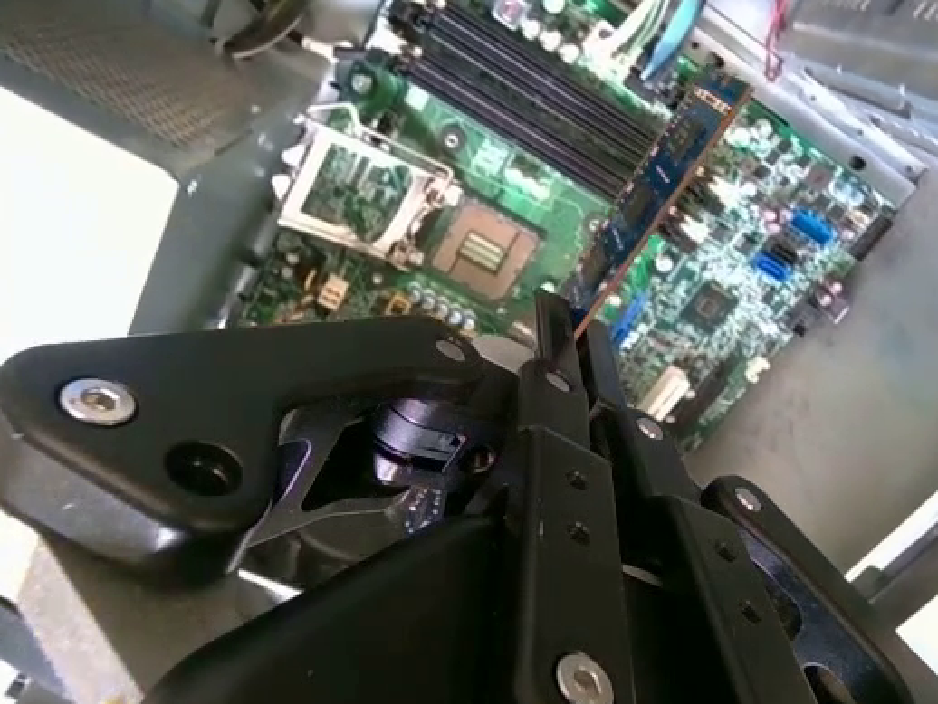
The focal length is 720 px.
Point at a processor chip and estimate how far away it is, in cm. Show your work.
Position in the image: (486, 248)
Edges: (449, 230), (521, 272)
Span in the image = √((521 − 449)² + (272 − 230)²) = 83 px
Physical span ≈ 3.9 cm
Distance = focal length × physical span / span in the image = 720 × 3.9 / 83 = 33.8 cm
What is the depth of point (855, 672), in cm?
9.4
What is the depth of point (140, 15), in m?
0.262
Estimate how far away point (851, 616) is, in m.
0.098
